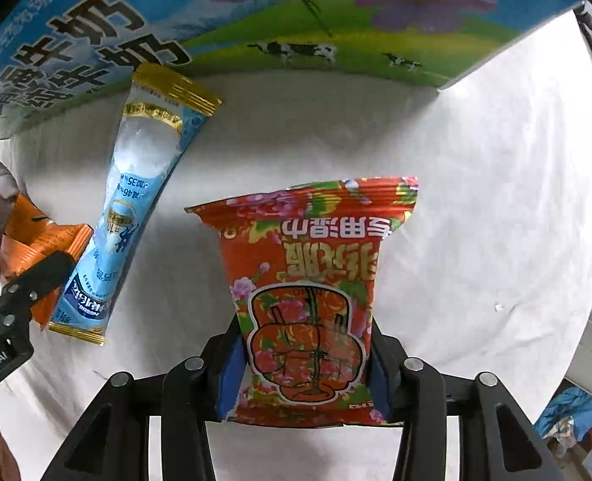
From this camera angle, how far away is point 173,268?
0.117 metres

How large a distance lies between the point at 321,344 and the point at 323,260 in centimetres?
3.0

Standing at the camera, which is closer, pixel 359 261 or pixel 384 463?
pixel 359 261

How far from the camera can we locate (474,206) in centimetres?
10.4

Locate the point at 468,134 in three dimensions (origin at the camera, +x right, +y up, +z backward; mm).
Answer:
(84, 53, -101)

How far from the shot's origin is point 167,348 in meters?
0.121

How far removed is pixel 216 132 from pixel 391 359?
11.7 centimetres

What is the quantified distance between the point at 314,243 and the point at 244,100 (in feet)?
0.260

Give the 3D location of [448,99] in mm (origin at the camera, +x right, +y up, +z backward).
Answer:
(75, 71, -100)

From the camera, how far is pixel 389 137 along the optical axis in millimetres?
105

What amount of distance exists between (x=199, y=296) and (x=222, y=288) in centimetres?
1.3

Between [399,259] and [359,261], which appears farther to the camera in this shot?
[399,259]

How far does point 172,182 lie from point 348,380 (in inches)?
4.52

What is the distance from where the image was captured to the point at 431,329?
0.364 ft

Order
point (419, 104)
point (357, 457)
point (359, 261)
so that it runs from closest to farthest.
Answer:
point (359, 261), point (419, 104), point (357, 457)

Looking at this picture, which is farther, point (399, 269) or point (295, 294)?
point (399, 269)

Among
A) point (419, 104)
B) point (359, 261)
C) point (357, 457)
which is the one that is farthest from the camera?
point (357, 457)

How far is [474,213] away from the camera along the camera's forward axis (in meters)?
0.105

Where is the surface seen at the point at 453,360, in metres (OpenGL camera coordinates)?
(0.086, -0.065, -0.113)

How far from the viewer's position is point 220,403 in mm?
62

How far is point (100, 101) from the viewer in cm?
11.3

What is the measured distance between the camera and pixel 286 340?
0.085m

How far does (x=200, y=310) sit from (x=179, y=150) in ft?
0.253
